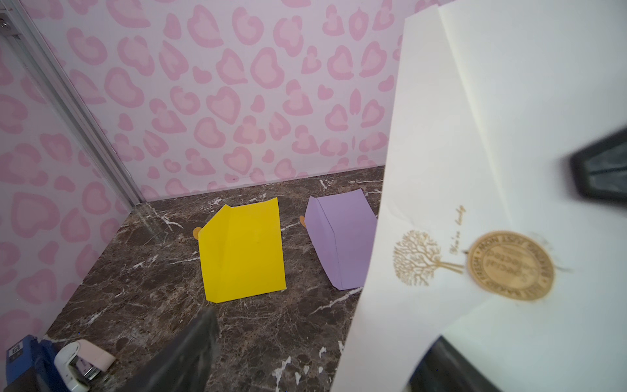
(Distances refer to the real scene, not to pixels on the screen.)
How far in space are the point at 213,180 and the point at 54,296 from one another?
0.35 metres

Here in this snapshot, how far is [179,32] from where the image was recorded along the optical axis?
1.357ft

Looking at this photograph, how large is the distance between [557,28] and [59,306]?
0.68 meters

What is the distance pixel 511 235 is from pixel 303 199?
44.1 cm

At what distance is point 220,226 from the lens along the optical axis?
0.45 meters

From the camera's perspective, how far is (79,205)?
1.484ft

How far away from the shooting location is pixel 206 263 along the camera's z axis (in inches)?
14.80

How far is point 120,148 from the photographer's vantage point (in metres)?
0.52

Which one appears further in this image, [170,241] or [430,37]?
[170,241]

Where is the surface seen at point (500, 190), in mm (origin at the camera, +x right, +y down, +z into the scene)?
(80, -2, 90)

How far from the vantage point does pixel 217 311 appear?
33.6 centimetres

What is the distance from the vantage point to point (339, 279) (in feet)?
1.17

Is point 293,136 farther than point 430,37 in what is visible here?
Yes

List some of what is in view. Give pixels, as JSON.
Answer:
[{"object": "round gold seal", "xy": [510, 266]}]

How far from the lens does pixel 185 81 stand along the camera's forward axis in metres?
0.46

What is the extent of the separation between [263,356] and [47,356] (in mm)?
277

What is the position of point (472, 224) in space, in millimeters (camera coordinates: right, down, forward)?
(71, 12, 93)

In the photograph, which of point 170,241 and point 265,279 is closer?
point 265,279
